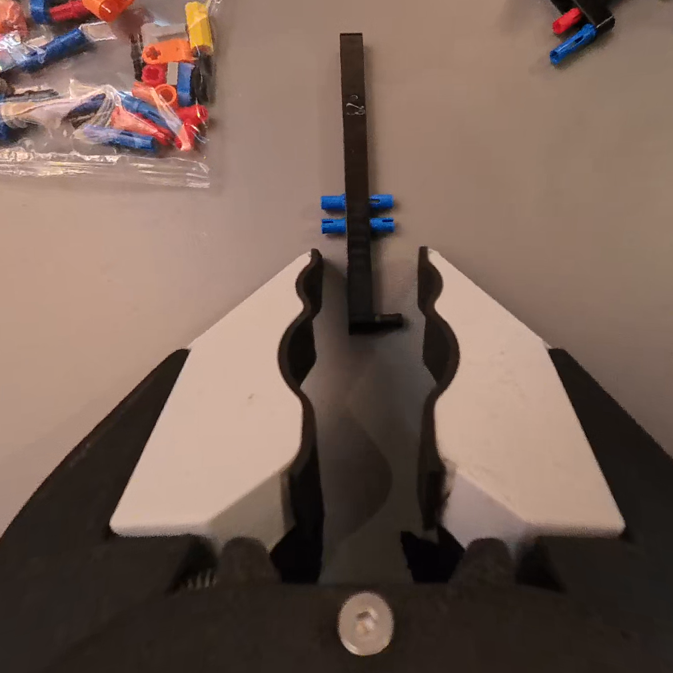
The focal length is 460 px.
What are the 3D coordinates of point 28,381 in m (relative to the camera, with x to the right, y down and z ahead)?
(-0.097, 0.013, 0.157)

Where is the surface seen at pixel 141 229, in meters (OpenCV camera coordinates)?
(-0.064, -0.037, 0.157)

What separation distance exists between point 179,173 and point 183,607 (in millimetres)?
138

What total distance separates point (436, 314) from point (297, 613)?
0.07m

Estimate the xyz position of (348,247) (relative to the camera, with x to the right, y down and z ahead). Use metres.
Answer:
(0.005, -0.029, 0.146)

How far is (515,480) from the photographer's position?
0.07 metres

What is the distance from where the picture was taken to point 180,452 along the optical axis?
0.08 metres

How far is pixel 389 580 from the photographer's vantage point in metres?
0.15

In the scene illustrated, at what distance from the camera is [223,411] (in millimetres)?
83

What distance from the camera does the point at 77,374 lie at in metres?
0.16

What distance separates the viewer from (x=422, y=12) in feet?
0.51

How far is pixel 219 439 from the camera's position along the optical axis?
7.8cm

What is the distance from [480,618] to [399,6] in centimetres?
18.3

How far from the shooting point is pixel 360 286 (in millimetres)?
146

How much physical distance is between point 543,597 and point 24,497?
159 mm

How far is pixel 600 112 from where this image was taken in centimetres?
15.0
